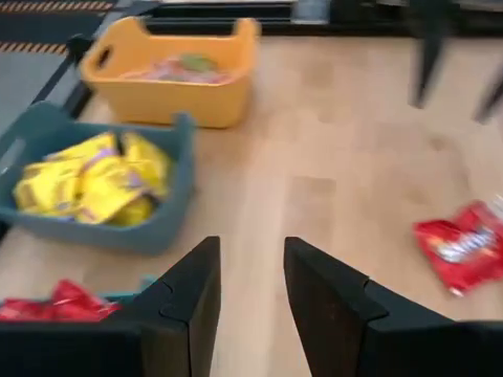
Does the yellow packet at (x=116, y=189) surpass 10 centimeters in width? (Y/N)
N.
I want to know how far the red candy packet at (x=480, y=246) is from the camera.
Estimated at 29.8 centimeters.
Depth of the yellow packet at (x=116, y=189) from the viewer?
Roughly 34.3 centimeters from the viewpoint.
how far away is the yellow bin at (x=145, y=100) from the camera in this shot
40.7 centimeters, roughly.
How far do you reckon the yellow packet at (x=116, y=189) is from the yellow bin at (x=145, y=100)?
Roughly 12.6 centimeters.
